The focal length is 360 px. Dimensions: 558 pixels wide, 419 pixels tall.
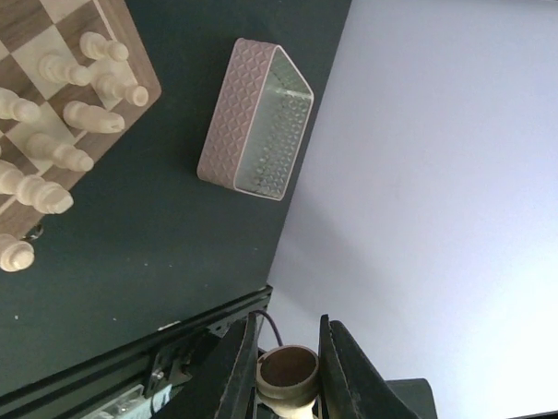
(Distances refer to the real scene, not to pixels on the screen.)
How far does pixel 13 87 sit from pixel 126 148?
4.65 inches

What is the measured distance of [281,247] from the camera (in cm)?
81.0

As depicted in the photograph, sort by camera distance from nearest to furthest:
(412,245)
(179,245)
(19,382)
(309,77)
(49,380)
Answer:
(19,382) → (49,380) → (179,245) → (309,77) → (412,245)

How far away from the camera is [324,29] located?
2.116 ft

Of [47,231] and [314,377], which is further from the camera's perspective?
[47,231]

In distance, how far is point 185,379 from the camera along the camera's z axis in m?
0.535

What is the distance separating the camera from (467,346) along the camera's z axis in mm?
673

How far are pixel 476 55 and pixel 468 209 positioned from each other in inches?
12.08

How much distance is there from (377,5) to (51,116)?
76.7 cm

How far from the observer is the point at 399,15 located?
0.762 m

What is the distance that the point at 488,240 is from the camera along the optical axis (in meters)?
0.676

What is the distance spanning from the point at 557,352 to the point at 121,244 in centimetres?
73.4

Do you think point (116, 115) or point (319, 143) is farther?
point (319, 143)

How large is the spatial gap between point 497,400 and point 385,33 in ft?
2.484

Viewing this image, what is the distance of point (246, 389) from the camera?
7.3cm

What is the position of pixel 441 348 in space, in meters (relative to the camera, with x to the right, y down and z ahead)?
(0.314, 0.269, 0.688)

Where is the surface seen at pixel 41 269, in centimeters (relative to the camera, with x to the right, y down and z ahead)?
(-17.8, 4.5, 27.2)

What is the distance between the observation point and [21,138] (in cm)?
20.8

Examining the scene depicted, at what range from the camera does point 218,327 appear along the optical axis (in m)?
0.584

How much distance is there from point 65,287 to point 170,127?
169 millimetres

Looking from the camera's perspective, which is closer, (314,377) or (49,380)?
(314,377)

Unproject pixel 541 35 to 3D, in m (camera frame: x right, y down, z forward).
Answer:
(0.500, -0.331, 0.673)

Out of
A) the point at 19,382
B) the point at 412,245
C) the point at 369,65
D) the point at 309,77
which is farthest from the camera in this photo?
the point at 369,65
